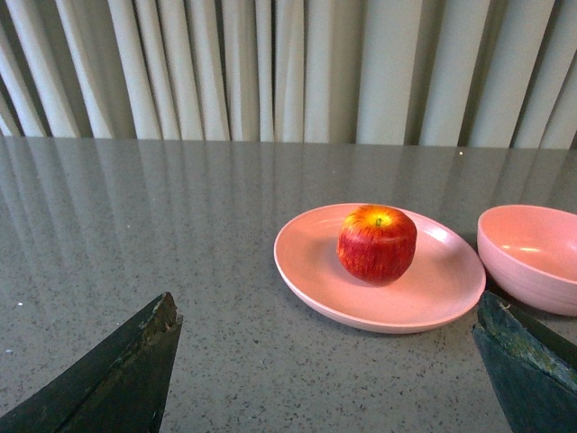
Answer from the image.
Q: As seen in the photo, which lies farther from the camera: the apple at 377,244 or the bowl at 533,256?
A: The bowl.
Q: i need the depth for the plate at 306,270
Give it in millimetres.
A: ~350 millimetres.
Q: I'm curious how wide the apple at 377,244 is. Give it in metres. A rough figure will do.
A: ~0.07 metres.
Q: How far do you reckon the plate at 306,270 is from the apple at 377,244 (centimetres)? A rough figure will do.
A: ~8 centimetres.
